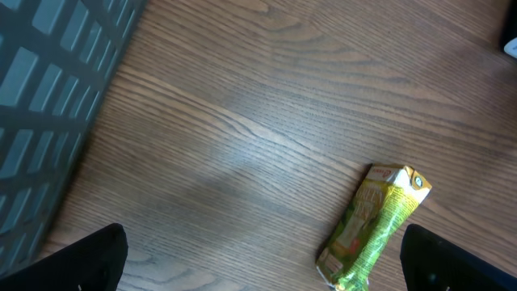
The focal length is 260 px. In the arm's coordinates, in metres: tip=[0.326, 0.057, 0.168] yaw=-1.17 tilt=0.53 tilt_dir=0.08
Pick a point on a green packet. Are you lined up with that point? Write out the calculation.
Green packet: pixel (393, 190)
Where the gripper would land: (227, 186)
Gap right in the image ≈ 0.150 m
Gap up in the image ≈ 0.000 m
Image right, in the arm's axes = (cos(yaw), sin(yaw)) = (cos(-1.17), sin(-1.17)) = (0.390, -0.921)
Image up, in the arm's axes = (-sin(yaw), cos(yaw)) = (0.921, 0.390)
Move = gap right × image right + gap up × image up = 0.150 × (0.390, -0.921) + 0.000 × (0.921, 0.390) = (0.058, -0.138) m
New position = tip + move = (0.326, 0.057) + (0.058, -0.138) = (0.384, -0.081) m
Length of the move = √(0.058² + (-0.138)²) = 0.150 m
Lined up (within 0.02 m)? 0.150 ≥ 0.02, so no
